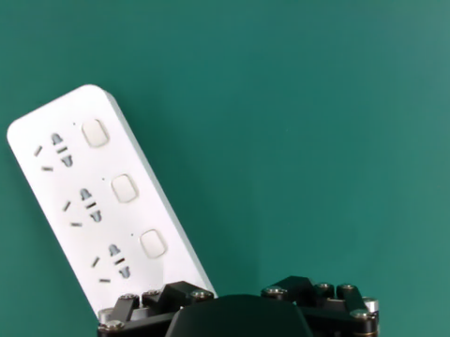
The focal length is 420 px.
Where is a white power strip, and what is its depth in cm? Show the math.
Pixel: (128, 251)
Edges: (55, 235), (158, 183)
Size in pixels = √((158 − 55)² + (235 − 183)²) = 115 px
Real size ≈ 7.7 cm
Distance = focal length × real size / size in pixels = 420 × 7.7 / 115 = 28.1 cm
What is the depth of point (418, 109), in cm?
31.9
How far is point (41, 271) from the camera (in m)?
0.312
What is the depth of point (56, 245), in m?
0.313
